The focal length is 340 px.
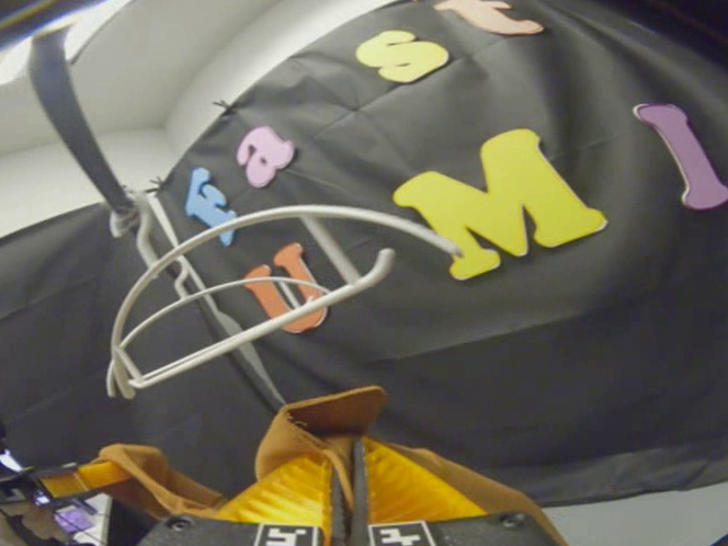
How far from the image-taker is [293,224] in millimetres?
954

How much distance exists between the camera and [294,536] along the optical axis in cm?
5.3

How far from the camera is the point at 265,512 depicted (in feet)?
0.232

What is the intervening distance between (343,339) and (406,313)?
251 millimetres

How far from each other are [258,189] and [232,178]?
4.95 inches

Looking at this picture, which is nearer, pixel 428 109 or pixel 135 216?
pixel 135 216

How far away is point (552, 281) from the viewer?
63.0 cm

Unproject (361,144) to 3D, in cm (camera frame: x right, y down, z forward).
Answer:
(-0.1, -35.9, 73.9)

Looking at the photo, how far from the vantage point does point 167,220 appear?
1.267m

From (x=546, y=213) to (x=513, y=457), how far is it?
2.693ft

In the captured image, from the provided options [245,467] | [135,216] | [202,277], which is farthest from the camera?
[202,277]

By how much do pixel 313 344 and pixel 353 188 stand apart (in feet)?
1.980

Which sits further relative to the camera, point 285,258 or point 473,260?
point 285,258

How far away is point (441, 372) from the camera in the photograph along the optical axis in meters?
0.849

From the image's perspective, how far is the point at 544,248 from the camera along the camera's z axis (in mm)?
611

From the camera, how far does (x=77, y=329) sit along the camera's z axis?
92.1 cm

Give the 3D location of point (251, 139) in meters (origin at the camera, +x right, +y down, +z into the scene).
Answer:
(-0.322, -0.484, 0.885)
